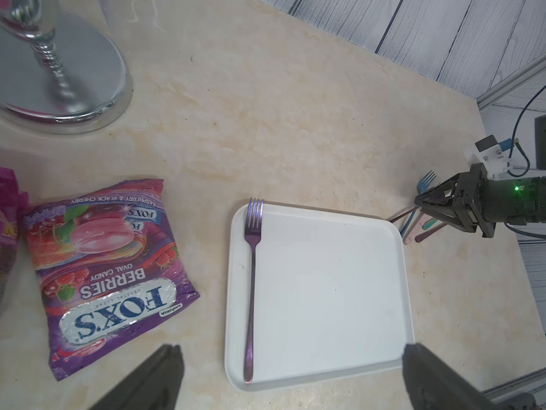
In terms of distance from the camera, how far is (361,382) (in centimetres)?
32.0

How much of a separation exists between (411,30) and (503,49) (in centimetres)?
30.3

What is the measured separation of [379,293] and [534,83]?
0.801 m

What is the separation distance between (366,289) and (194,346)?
26.0cm

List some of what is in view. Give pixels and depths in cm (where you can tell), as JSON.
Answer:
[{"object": "glass stand", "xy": [42, 66]}, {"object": "fork", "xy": [252, 278], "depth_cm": 30.5}, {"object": "tray", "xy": [333, 285], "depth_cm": 34.7}]

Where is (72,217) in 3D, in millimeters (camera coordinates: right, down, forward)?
(-196, 13, 241)

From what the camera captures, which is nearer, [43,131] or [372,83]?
[43,131]

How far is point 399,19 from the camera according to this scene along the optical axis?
547 millimetres

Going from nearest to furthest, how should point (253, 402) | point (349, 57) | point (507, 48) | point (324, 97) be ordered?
point (253, 402) → point (324, 97) → point (349, 57) → point (507, 48)

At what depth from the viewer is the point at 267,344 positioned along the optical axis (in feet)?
0.950

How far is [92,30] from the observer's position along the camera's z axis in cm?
31.7

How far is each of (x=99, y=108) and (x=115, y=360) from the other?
0.262m

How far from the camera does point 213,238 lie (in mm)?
309

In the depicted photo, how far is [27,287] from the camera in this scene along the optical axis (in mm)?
235

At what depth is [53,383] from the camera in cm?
21.9

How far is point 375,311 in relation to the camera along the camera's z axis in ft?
1.180

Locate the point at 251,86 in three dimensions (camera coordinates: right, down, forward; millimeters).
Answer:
(-34, -186, 409)
